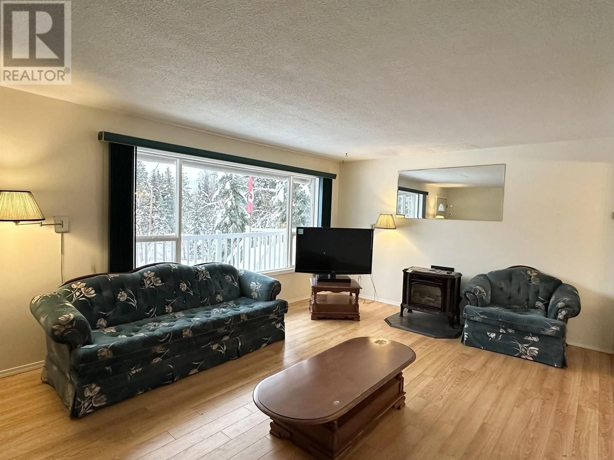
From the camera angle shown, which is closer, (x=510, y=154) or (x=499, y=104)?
(x=499, y=104)

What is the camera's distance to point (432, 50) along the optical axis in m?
1.82

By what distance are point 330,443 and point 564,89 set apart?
2.80m

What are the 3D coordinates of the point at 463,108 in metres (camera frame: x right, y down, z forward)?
(1.32, -1.03, 2.77)

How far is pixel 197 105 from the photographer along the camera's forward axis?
2924 millimetres

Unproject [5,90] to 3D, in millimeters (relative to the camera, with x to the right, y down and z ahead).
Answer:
(-2386, -1101, 2598)

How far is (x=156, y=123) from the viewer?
3.50m

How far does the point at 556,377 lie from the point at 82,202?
465 cm

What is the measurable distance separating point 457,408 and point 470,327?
1387 millimetres

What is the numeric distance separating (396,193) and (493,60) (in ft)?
11.1

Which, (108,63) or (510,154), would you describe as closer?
(108,63)

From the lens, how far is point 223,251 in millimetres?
4391

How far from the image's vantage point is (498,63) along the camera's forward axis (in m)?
1.94

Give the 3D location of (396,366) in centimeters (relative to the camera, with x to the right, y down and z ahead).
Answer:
(64, 97, 233)

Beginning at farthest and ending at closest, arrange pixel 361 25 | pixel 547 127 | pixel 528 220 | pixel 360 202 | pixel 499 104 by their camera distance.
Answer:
1. pixel 360 202
2. pixel 528 220
3. pixel 547 127
4. pixel 499 104
5. pixel 361 25

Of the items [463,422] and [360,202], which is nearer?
[463,422]

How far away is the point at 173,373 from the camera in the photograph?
2.70m

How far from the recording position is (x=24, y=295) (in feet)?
9.17

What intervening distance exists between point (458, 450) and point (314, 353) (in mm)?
1569

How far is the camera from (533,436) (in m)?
2.17

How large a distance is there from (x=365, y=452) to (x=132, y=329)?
2018 mm

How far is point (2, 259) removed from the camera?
2664 millimetres

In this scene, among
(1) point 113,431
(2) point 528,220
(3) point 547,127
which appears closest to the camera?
(1) point 113,431
